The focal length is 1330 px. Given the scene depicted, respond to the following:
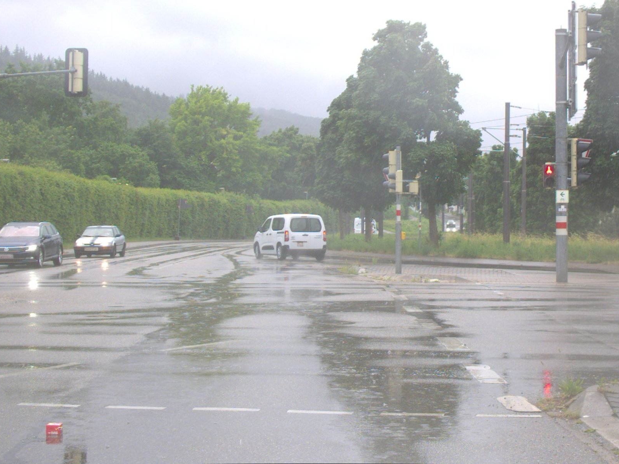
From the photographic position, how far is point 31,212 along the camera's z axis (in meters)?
63.0

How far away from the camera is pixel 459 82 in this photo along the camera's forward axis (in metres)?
53.4

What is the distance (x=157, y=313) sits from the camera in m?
20.4

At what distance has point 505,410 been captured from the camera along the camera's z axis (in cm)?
1040

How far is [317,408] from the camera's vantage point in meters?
10.4

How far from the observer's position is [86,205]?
250ft

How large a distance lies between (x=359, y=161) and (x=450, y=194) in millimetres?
3934

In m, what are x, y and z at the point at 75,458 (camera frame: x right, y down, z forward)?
(-1.46, 1.40, 8.25)

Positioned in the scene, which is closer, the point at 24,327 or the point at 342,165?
the point at 24,327

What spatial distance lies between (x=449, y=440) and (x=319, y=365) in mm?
4722

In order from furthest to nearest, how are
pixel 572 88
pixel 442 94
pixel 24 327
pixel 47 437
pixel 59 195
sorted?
pixel 59 195 > pixel 442 94 > pixel 572 88 > pixel 24 327 > pixel 47 437

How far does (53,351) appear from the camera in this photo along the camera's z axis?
14.3 meters

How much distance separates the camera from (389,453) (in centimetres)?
835

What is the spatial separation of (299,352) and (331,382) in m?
2.78

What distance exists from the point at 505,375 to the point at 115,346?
4953mm

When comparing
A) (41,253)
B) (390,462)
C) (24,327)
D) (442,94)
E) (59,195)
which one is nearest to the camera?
(390,462)

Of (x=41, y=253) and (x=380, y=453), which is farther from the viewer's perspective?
(x=41, y=253)

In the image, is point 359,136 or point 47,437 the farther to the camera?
point 359,136

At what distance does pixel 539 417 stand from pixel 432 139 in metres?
43.1

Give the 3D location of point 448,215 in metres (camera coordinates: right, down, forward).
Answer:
(5.79, -0.69, 55.33)

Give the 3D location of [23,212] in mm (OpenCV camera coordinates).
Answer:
(-13202, -916, 61041)

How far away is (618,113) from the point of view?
149 feet

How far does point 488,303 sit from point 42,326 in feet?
27.2
